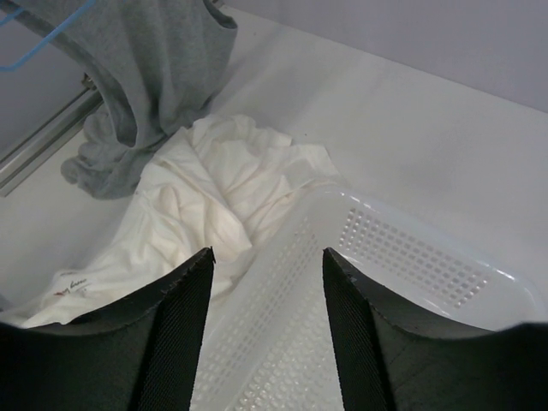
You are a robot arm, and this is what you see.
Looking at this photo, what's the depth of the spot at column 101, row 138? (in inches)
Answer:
I'd estimate 22.6 in.
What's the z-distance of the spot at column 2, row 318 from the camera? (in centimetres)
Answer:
It's about 45.1 cm away.
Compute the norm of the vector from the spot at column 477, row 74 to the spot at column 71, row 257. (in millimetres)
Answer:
Best guess: 715 mm.
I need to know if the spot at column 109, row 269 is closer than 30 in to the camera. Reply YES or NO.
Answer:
YES
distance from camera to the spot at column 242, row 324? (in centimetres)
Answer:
It's roughly 36.6 cm from the lens.
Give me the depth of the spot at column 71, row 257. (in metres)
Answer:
Roughly 0.502 m.
